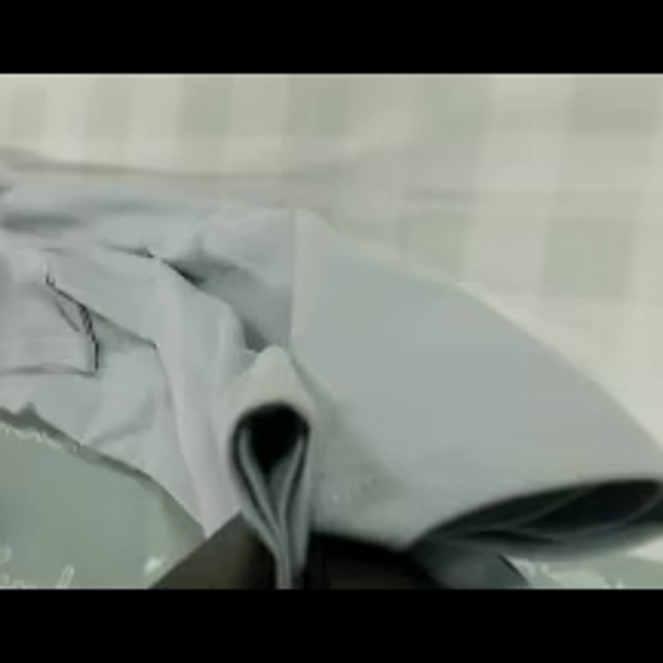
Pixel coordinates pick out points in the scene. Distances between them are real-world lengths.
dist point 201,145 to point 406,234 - 14.7 centimeters
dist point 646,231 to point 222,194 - 23.1 centimeters
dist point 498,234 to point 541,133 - 5.0 centimeters
